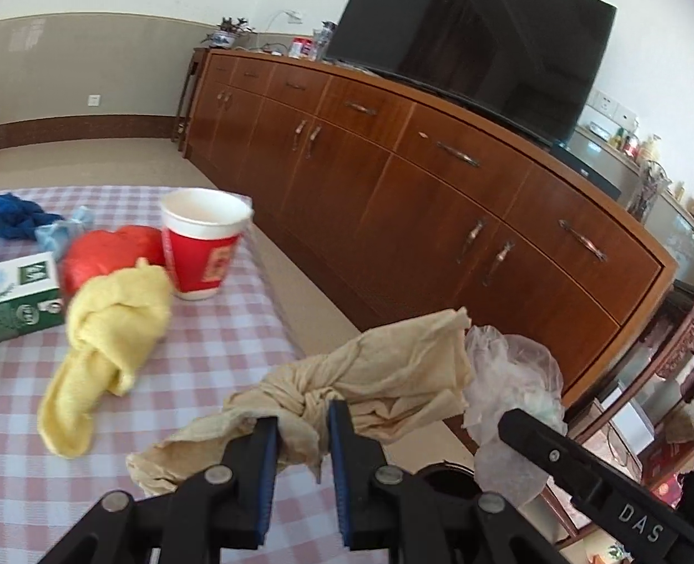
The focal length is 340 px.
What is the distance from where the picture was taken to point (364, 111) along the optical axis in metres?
0.981

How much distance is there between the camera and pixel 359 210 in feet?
3.454

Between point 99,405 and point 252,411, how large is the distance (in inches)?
5.42

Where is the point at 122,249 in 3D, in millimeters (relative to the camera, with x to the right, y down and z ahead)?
(-166, -29, 213)

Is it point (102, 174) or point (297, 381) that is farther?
point (102, 174)

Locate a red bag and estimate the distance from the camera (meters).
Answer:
(107, 256), 0.201 meters

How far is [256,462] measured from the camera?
0.075 m

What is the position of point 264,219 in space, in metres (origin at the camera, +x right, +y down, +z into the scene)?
(-0.348, -0.271, 1.408)

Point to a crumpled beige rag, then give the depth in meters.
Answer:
(383, 384), 0.115 meters

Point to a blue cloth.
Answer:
(15, 216)

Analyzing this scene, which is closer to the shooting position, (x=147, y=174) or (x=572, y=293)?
(x=572, y=293)

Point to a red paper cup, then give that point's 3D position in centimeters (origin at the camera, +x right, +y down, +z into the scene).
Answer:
(203, 245), at (-10.6, -2.9, 23.8)

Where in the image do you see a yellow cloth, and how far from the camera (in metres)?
(111, 346), 0.157 metres

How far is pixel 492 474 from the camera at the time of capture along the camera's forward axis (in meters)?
0.145

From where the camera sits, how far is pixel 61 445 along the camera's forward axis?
0.114m

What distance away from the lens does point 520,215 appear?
0.725 meters

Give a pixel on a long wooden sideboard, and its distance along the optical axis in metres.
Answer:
[423, 196], 0.900 metres

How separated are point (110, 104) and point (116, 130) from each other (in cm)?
22.1

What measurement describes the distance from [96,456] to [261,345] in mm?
152

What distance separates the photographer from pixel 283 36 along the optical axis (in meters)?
1.670

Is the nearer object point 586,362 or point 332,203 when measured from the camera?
point 586,362

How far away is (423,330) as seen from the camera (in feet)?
0.392
